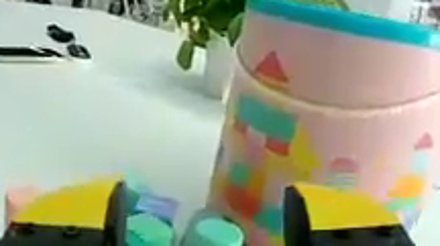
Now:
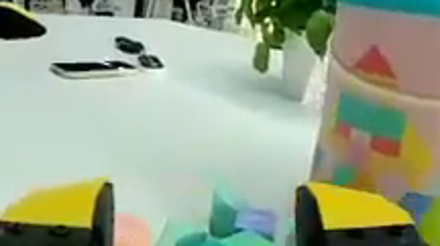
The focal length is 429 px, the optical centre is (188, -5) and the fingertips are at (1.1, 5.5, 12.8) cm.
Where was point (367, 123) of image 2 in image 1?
[262, 123]
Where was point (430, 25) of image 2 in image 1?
[325, 36]
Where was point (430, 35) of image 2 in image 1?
[324, 46]
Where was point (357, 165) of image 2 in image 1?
[253, 162]
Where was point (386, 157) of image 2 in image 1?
[277, 156]
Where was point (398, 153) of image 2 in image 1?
[287, 154]
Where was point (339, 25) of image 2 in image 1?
[246, 30]
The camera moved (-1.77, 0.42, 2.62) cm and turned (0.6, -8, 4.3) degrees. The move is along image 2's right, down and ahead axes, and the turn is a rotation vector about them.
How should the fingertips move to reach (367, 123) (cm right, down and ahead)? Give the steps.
Same point in image 1: (262, 123)
Lens distortion: too large to triangulate
Depth ≈ 25.7 cm
Right of the camera ≈ 11.8 cm
Down from the camera ≈ 8.4 cm
Offset = (right, down, depth) - fingertips = (11.8, 8.4, 25.7) - (1.1, 5.5, 12.8) = (10.7, 2.9, 12.9) cm
Is that point where the fingertips would close? no
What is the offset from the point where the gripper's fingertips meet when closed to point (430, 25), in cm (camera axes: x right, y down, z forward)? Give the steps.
Same point in image 1: (325, 36)
Lens distortion: too large to triangulate
Depth ≈ 22.7 cm
Right of the camera ≈ 14.5 cm
Down from the camera ≈ 1.8 cm
Offset = (right, down, depth) - fingertips = (14.5, 1.8, 22.7) - (1.1, 5.5, 12.8) = (13.4, -3.7, 9.9) cm
Is that point where the fingertips would close? no
